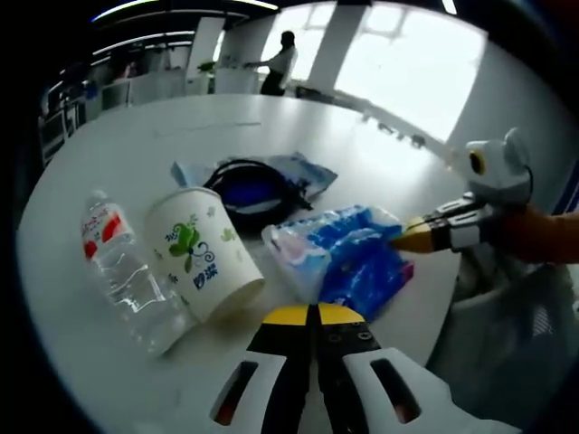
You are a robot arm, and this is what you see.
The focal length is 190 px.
Please report the distance between the lens and the blue-printed plastic bag located at (x=303, y=171).
Options: 29.2 cm | 47.2 cm
Answer: 29.2 cm
I want the depth gap: how far behind the spot at (x=338, y=306) is the blue tissue pack located at (x=349, y=256)?
Options: 5.2 cm | 9.4 cm | 2.8 cm | 1.5 cm
Answer: 5.2 cm
Is the spot at (x=460, y=265) in front of the paper cup located at (x=201, y=251), as seen from the camera?
Options: Yes | No
Answer: No
